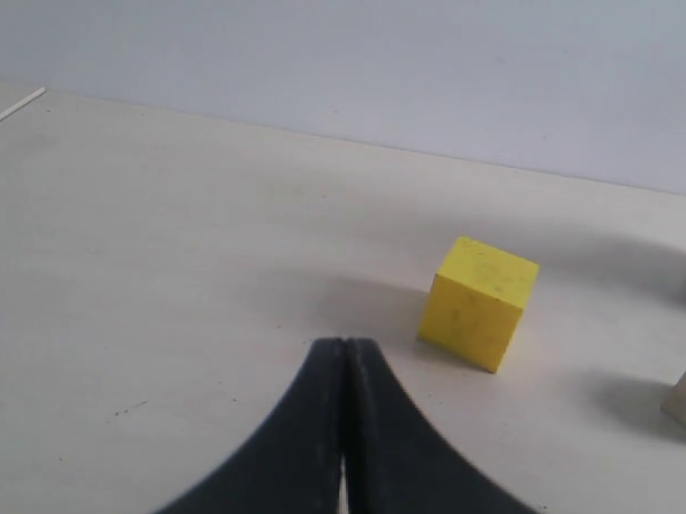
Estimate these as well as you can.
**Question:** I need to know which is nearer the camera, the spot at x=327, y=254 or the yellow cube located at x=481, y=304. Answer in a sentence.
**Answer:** The nearer one is the yellow cube located at x=481, y=304.

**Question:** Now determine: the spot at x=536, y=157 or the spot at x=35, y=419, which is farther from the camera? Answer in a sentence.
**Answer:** It would be the spot at x=536, y=157.

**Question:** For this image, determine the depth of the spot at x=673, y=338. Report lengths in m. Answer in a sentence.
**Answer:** The spot at x=673, y=338 sits about 0.453 m away.

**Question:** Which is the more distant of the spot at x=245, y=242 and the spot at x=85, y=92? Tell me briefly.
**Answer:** the spot at x=85, y=92

